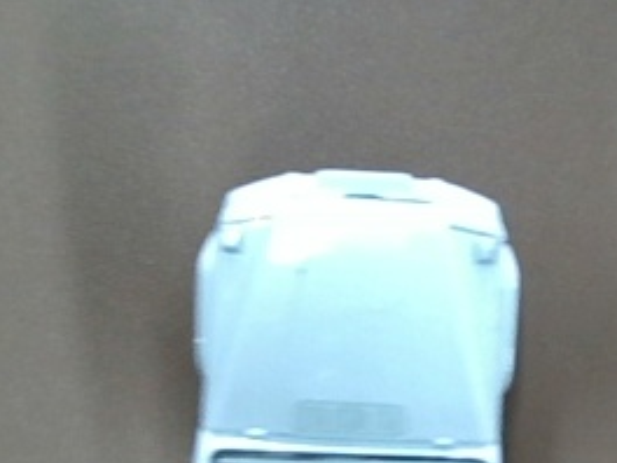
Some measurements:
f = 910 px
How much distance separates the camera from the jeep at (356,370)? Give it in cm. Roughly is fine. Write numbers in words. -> thirteen centimetres
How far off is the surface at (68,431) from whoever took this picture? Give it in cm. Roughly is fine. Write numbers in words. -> seventeen centimetres
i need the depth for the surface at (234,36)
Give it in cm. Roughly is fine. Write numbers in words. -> seventeen centimetres
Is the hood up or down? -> The hood is down.
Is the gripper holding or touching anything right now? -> No gripper is visible in the shot, and nothing is seen being held.
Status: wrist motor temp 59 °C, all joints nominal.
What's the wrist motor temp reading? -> 59 °C
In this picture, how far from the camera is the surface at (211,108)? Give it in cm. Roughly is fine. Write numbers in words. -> seventeen centimetres
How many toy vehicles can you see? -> Just one.
